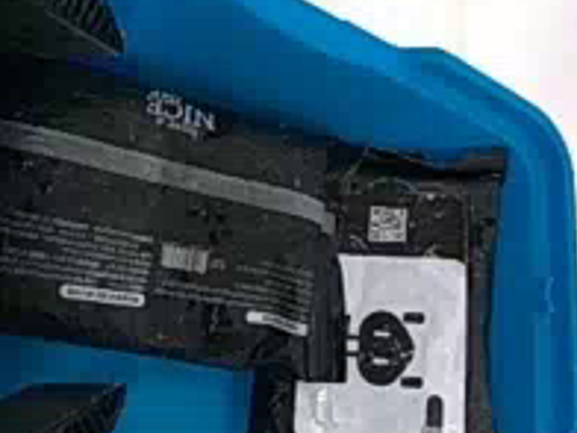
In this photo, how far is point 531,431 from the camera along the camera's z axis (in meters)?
0.207

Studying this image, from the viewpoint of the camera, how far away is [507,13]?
378 mm

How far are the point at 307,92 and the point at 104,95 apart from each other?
6.6 cm

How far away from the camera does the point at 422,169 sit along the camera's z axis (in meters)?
0.240

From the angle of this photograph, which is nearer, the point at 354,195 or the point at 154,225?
the point at 154,225

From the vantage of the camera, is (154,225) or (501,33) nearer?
(154,225)

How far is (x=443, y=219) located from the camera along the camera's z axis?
0.234m

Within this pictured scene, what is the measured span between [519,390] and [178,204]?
131mm

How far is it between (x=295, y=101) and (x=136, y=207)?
6.7 cm

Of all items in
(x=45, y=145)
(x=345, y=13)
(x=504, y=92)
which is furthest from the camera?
(x=345, y=13)

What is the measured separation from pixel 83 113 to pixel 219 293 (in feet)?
0.221

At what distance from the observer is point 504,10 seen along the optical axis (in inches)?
14.82

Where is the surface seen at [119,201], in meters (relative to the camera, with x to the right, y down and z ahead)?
(-0.049, -0.004, 0.194)

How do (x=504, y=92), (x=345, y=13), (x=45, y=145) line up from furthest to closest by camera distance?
1. (x=345, y=13)
2. (x=504, y=92)
3. (x=45, y=145)

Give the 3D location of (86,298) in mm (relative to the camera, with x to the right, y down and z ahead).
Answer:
(-56, 23, 187)

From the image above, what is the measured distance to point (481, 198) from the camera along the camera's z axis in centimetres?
23.8

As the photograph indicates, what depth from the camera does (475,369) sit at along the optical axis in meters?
0.218

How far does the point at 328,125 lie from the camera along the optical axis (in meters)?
0.235

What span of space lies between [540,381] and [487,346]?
0.023 m

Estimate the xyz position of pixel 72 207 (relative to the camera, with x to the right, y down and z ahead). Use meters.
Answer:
(-0.061, -0.003, 0.188)

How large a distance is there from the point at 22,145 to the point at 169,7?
5.8cm

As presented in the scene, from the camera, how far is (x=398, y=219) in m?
0.234

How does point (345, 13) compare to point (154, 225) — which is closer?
point (154, 225)
